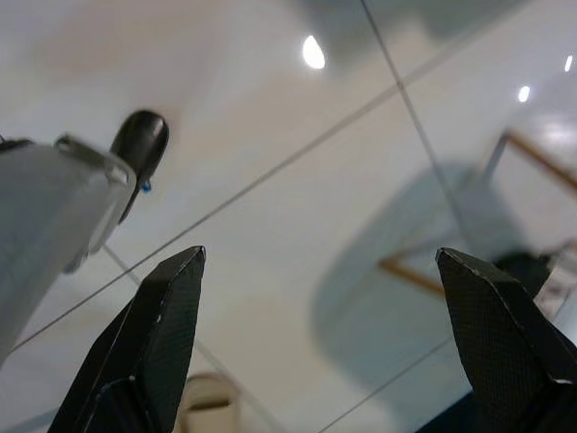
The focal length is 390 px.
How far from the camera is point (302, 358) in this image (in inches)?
34.11

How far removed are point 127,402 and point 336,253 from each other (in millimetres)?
752

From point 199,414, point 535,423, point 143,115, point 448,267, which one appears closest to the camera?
point 535,423

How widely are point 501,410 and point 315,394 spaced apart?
0.90 meters

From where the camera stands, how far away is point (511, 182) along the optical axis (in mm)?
835

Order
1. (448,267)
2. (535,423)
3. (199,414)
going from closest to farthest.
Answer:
(535,423), (448,267), (199,414)

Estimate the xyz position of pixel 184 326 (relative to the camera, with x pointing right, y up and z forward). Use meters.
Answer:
(-0.024, -0.025, 0.090)

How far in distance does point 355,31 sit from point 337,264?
0.44 meters

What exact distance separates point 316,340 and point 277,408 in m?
0.18

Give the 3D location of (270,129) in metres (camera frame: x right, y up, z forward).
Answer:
(-0.031, 0.145, 0.652)

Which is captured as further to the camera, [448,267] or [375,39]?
[375,39]

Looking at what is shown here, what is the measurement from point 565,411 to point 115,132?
0.63 meters

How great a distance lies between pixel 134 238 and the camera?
2.132ft

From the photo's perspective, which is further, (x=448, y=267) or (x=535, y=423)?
(x=448, y=267)

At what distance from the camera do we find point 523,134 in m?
0.81

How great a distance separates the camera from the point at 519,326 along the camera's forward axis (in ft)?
0.25

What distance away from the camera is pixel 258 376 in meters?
0.85

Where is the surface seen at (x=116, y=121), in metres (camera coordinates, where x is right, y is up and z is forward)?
(-0.261, 0.145, 0.589)

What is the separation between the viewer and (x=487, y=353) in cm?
8.6

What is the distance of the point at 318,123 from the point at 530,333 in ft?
2.06

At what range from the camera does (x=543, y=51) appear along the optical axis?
79.8 cm

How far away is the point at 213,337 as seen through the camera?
2.582 feet

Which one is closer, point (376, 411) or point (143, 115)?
point (143, 115)
